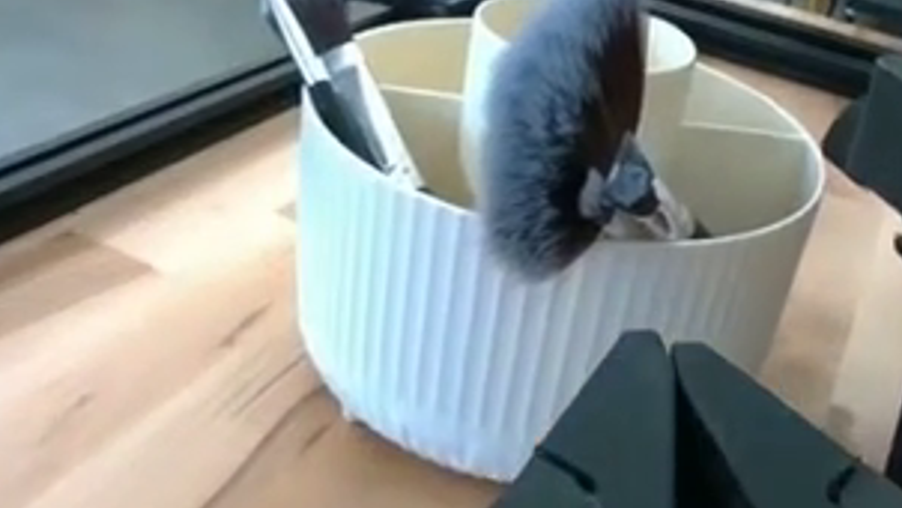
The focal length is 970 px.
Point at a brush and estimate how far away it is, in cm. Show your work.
Position in the image: (571, 189)
Opposite edges: (537, 12), (597, 241)
Span in pixels = sqrt((597 - 537)**2 + (241 - 12)**2) = 237 px
Actual span ~ 4.8 cm
Distance = focal length * actual span / span in pixels = 970 * 4.8 / 237 = 19.6 cm
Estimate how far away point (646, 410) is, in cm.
8.4
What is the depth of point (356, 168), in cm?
22.9
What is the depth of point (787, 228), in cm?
23.6
